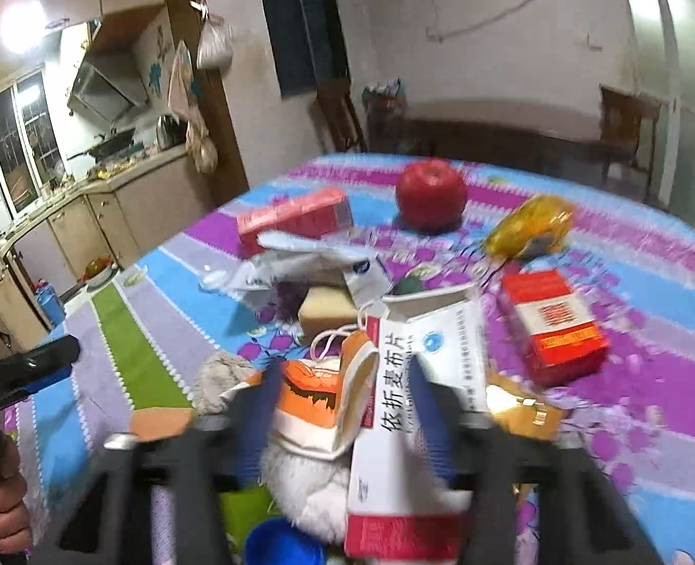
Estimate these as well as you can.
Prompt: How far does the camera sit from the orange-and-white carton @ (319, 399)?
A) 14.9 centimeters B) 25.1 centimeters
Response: A

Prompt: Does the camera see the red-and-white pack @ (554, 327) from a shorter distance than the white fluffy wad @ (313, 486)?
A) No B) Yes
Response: A

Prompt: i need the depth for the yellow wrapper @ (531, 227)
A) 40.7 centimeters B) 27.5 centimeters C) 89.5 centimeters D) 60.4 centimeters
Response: B

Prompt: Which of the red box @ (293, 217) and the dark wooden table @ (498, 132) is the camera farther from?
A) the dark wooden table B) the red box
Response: A

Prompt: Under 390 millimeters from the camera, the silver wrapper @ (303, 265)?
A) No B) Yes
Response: B

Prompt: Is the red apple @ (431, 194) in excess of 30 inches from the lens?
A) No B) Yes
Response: A

